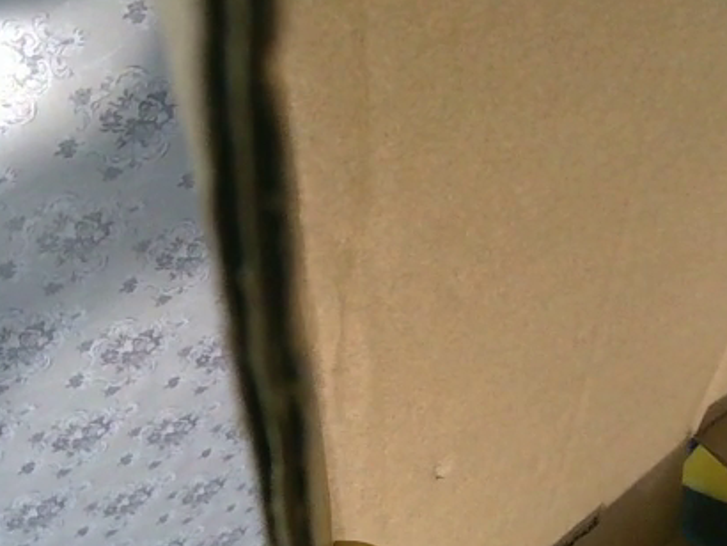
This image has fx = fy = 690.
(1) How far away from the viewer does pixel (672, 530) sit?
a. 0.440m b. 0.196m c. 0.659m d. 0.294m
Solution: d
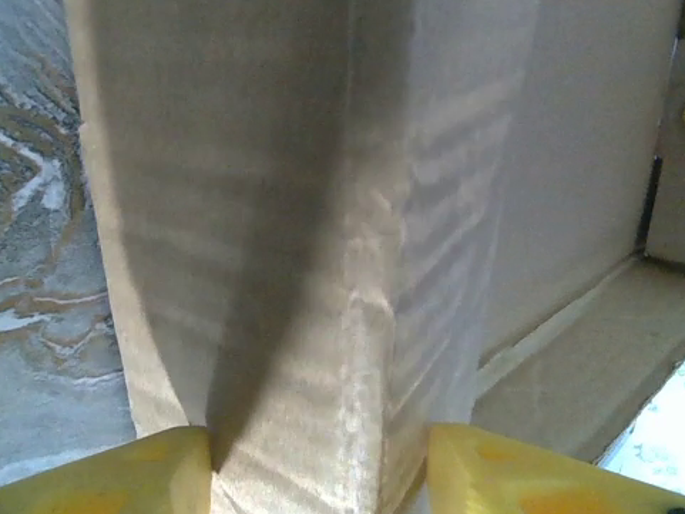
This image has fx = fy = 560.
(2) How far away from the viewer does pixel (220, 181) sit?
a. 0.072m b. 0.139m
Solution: a
